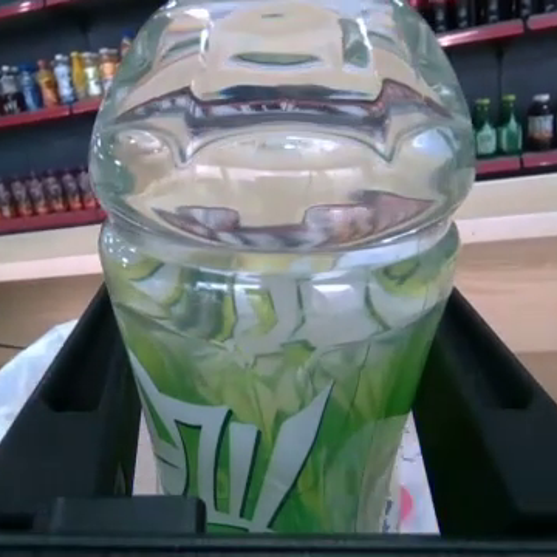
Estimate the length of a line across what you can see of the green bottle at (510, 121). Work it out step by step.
True span ≈ 21.1 cm
Opposite edges: (510, 95), (510, 153)
Apparent span = 153 − 95 = 58 px
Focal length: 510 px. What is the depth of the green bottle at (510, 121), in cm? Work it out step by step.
Distance = focal length × true span ÷ apparent span = 510 × 21.1 ÷ 58 = 185.5 cm
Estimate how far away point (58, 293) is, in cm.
63.8
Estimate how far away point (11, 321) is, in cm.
67.0
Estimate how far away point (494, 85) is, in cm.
184.0
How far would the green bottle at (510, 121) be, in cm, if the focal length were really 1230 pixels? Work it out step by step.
Distance = focal length × true span ÷ apparent span = 1230 × 21.1 ÷ 58 = 447.5 cm
